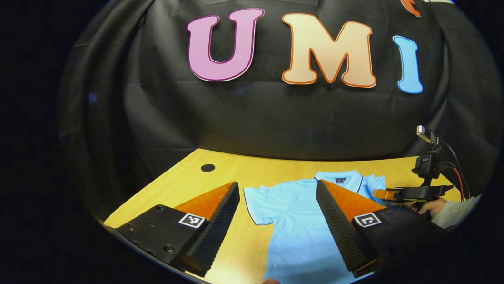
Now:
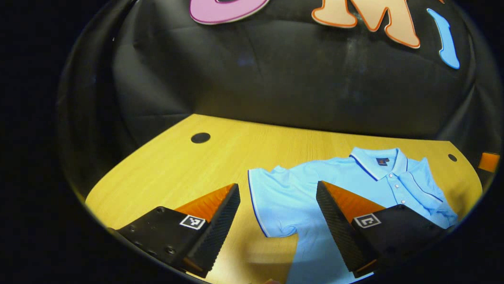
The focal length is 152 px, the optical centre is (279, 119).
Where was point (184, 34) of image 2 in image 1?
[188, 87]
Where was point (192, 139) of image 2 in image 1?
[202, 169]
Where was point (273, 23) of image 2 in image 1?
[254, 83]
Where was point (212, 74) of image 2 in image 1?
[212, 120]
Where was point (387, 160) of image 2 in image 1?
[344, 179]
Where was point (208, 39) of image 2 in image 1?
[206, 92]
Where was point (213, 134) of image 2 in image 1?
[217, 165]
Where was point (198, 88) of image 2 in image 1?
[201, 130]
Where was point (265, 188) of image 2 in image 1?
[254, 199]
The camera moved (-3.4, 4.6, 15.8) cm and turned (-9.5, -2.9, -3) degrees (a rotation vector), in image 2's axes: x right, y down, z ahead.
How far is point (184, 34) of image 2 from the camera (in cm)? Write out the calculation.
Same point in image 1: (188, 87)
Lens distortion: too large to triangulate
Depth by eye ~ 32.1 cm
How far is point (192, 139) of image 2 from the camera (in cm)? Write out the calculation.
Same point in image 1: (202, 169)
Lens distortion: too large to triangulate
Depth by eye ~ 33.2 cm
